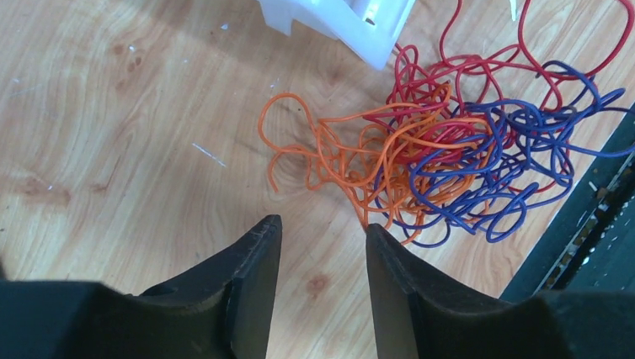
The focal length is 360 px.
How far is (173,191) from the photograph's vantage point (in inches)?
8.42

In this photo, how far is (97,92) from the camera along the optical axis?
0.201 meters

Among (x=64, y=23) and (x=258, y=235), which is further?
(x=64, y=23)

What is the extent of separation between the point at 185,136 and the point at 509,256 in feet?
0.717

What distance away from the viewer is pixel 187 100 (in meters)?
0.205

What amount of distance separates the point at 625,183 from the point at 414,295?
25.5cm

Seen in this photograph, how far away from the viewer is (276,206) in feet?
0.722

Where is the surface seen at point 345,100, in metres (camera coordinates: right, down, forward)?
(0.016, -0.046, 0.211)

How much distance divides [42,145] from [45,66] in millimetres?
43

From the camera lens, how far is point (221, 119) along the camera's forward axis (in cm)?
20.8

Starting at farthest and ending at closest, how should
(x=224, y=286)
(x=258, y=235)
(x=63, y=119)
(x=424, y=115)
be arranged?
(x=63, y=119) > (x=424, y=115) > (x=258, y=235) > (x=224, y=286)

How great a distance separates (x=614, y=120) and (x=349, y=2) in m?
0.184

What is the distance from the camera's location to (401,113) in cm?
19.0

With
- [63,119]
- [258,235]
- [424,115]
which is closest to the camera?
[258,235]

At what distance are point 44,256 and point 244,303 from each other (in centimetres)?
19.8

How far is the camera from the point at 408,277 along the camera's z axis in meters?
0.087

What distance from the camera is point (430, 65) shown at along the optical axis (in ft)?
0.689

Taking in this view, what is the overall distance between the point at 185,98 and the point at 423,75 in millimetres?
136

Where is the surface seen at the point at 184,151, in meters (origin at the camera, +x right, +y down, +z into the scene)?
(-0.076, -0.016, 0.210)

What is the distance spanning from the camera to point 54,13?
192 millimetres

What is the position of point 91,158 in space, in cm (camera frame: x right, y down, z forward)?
(-12.8, -1.2, 20.7)

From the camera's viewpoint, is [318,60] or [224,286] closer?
[224,286]
